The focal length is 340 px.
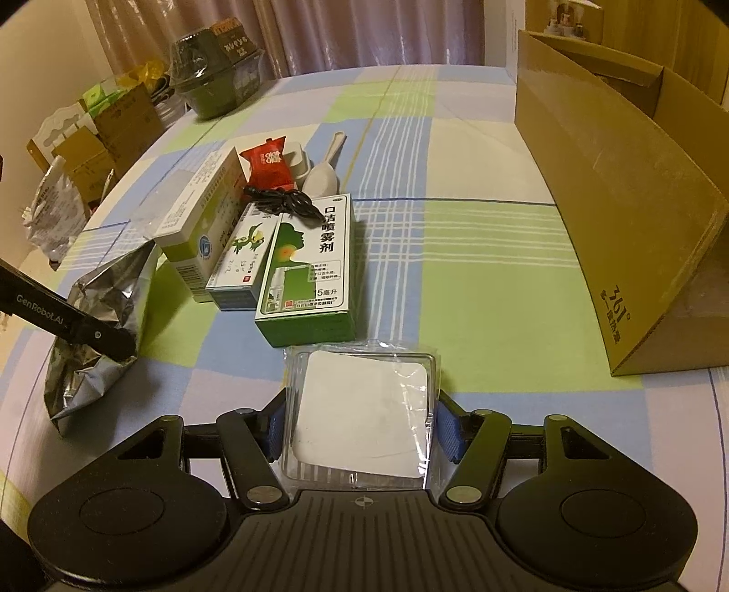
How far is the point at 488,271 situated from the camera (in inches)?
8.84

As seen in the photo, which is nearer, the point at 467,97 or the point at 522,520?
the point at 522,520

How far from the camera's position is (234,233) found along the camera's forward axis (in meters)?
0.249

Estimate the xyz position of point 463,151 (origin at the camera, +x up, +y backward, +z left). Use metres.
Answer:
(0.172, -0.316, -0.105)

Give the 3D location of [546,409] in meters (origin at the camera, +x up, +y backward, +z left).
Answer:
(-0.052, -0.164, -0.101)

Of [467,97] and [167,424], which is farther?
[467,97]

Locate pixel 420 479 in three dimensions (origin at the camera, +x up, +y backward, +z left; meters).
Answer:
(-0.061, -0.116, -0.022)

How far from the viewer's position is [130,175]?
0.439 m

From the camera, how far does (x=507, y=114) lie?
363 millimetres

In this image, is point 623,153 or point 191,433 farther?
point 623,153

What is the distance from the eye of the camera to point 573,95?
16.8cm

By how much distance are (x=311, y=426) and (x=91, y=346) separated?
15.5 cm

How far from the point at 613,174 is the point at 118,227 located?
50.7 cm

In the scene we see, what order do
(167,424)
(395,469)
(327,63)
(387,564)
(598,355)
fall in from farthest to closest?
(327,63) > (598,355) > (395,469) > (167,424) > (387,564)

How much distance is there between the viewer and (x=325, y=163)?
303 millimetres

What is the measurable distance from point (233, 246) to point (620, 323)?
0.865 feet

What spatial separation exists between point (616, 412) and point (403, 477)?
0.137 metres

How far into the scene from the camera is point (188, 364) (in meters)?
0.215

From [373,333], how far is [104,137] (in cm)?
119.1

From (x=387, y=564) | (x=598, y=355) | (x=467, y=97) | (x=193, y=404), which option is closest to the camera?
(x=387, y=564)

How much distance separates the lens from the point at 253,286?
0.214 metres

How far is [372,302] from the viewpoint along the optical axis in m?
0.224
